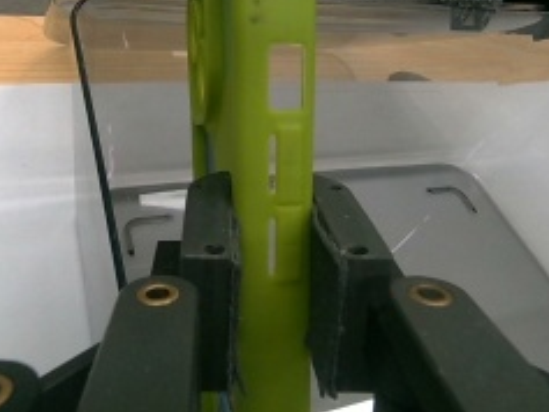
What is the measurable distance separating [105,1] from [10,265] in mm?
107

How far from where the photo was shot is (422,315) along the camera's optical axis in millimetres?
72

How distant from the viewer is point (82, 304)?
185 millimetres

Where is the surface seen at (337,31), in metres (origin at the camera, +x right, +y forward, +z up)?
(0.024, 0.199, 0.069)

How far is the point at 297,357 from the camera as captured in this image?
97 mm

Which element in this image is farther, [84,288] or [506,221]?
[506,221]

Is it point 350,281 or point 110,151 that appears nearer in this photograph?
point 350,281

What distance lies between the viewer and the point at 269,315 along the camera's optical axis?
95 mm

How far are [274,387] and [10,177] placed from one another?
16.8 centimetres

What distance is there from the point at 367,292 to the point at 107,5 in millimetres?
120

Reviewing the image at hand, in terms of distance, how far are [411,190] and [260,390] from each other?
8.09 inches

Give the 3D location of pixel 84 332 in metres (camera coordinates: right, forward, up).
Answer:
(-0.070, 0.178, -0.046)

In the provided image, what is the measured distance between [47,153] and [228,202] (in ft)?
0.534

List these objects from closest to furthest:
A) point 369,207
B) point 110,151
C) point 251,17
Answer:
point 251,17 < point 110,151 < point 369,207

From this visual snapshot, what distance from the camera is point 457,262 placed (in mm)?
259

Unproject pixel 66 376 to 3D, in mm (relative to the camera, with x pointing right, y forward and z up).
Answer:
(-29, 67, -24)

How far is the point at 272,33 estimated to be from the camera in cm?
8.8

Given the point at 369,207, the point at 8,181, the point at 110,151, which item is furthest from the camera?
the point at 369,207

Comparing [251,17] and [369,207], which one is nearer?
[251,17]

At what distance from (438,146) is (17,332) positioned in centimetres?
24.0

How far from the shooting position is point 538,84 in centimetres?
26.1

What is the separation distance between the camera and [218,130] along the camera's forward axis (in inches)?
5.14

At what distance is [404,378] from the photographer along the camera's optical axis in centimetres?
7.2
